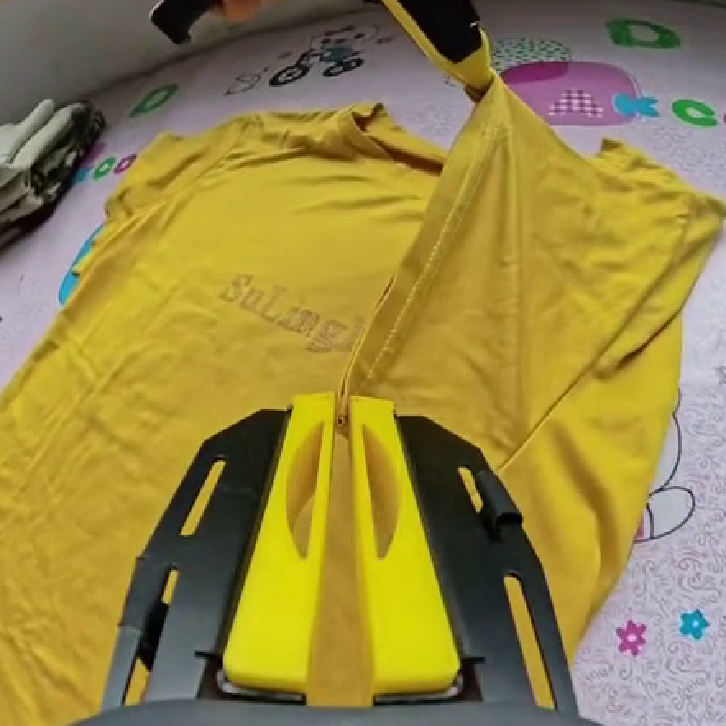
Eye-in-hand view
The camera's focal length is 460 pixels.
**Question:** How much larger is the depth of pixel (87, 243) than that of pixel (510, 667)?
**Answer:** 493 mm.

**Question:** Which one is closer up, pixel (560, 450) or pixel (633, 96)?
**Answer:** Pixel (560, 450).

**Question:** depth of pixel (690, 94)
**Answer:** 400 mm.

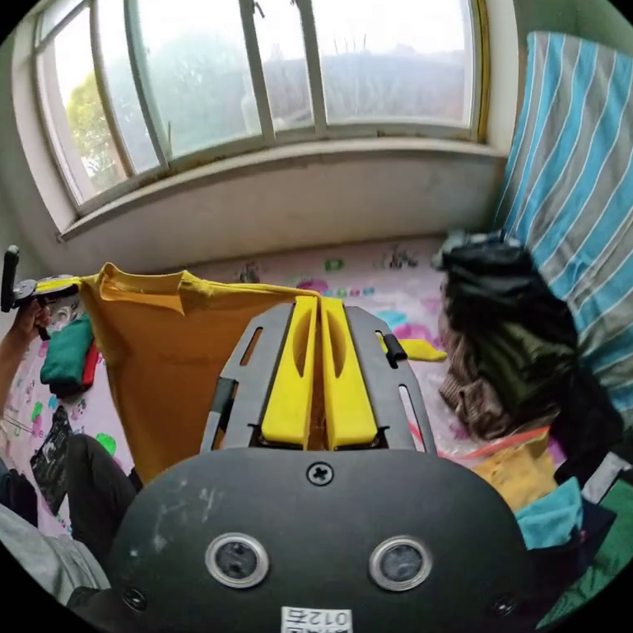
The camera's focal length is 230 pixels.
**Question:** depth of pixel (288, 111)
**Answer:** 900 mm.

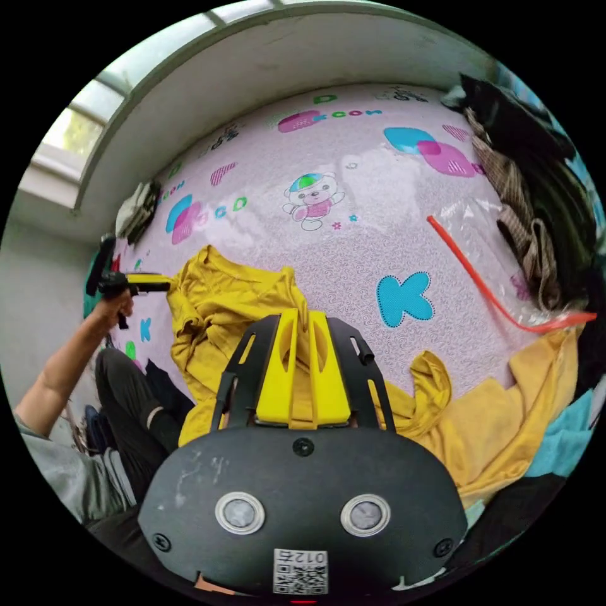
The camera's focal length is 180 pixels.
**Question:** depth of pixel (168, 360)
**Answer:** 456 mm.

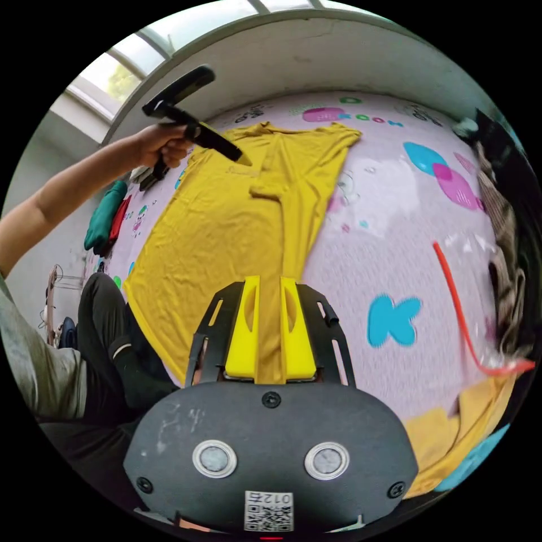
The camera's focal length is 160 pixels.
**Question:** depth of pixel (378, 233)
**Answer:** 252 mm.

